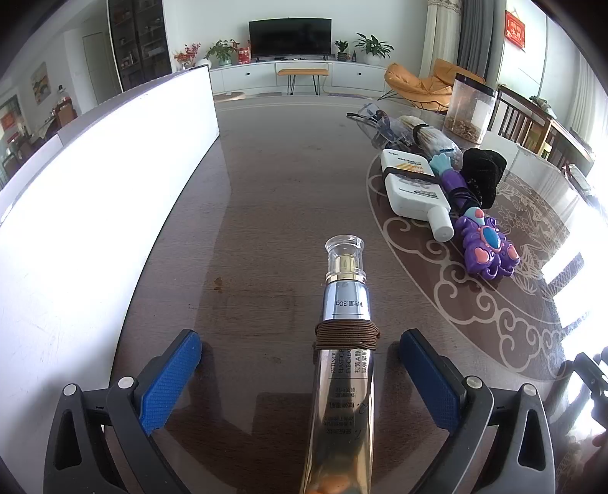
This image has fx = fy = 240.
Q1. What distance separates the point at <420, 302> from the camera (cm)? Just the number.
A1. 13.0

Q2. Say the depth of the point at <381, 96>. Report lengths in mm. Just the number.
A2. 2165

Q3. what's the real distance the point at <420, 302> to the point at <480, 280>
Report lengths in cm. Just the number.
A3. 6.0

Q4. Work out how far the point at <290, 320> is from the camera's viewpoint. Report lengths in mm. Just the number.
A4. 125

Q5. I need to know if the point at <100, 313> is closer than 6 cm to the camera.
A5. no

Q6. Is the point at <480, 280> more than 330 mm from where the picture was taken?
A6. no

